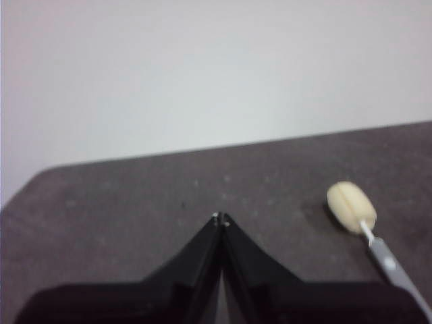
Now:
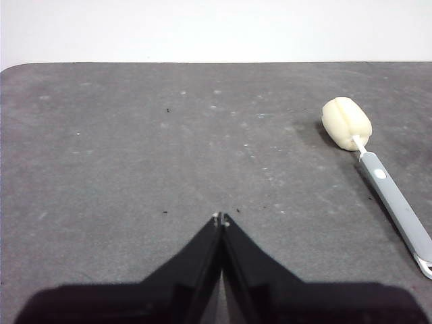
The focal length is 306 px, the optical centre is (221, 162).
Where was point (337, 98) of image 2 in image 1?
[339, 183]
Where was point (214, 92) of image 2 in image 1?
[224, 179]
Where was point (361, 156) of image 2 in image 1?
[370, 244]
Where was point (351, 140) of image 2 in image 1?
[358, 226]
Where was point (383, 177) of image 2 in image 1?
[394, 268]
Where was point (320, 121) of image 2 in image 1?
[327, 203]
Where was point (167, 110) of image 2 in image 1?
[183, 204]
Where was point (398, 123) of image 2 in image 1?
[403, 197]
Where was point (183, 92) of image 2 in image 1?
[196, 183]
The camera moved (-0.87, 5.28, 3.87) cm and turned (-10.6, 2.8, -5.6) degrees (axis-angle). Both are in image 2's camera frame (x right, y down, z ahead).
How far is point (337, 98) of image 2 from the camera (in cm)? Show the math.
Match in image 1: (339, 183)
Lens distortion: small
Without the rotation = (339, 183) rotated by (10.6, -2.8, 5.6) degrees = (322, 137)
Disparity in y = 137 - 98 = 39 px
Pixels from centre = 137 - 162 = -25 px
Depth = (focal length · move down - pixels from centre · move ahead) / disparity = (306 · 5.28 - (-25) · 3.87) / 39 = (1615.68 - (-96.75)) / 39 = 1712.43 / 39 = 43.9 cm
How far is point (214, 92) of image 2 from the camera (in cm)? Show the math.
Match in image 1: (224, 179)
Lens distortion: small
Without the rotation = (224, 179) rotated by (10.6, -2.8, 5.6) degrees = (210, 122)
Disparity in y = 122 - 92 = 30 px
Pixels from centre = 122 - 162 = -40 px
Depth = (focal length · move down - pixels from centre · move ahead) / disparity = (306 · 5.28 - (-40) · 3.87) / 30 = (1615.68 - (-154.8)) / 30 = 1770.48 / 30 = 59.0 cm
